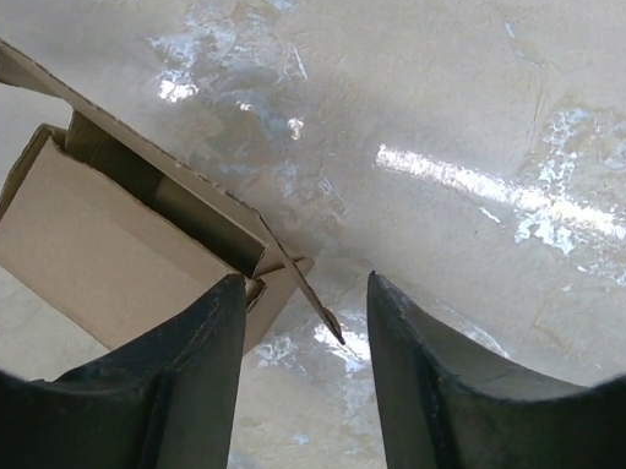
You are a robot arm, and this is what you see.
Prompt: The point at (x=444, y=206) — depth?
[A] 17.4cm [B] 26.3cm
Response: [B]

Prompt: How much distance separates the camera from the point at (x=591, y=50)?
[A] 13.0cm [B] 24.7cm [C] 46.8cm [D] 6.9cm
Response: [B]

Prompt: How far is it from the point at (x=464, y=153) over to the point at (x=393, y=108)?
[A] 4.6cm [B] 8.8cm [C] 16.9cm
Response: [A]

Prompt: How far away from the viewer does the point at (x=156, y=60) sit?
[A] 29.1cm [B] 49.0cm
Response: [A]

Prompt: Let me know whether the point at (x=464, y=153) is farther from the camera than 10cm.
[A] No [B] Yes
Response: [B]

